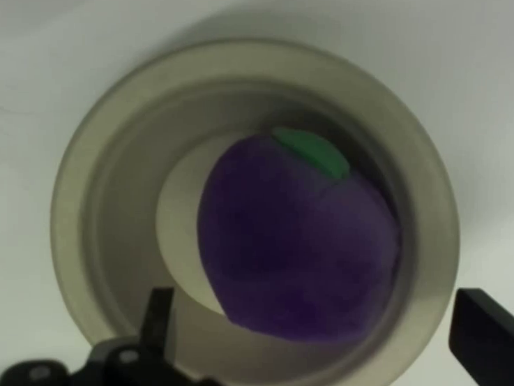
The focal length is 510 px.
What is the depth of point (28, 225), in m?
0.259
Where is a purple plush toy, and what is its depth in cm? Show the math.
Pixel: (299, 248)
Opposite edges: (200, 206), (390, 289)
Size in the image = sqrt((390 - 200)^2 + (289 - 206)^2) = 207 px
Physical size: about 7.4 cm
Distance = focal length * physical size / size in the image = 510 * 7.4 / 207 = 18.2 cm
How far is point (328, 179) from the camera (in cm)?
17.4
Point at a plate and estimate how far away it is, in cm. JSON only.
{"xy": [72, 213], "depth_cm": 21.5}
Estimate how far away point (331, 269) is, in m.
0.170
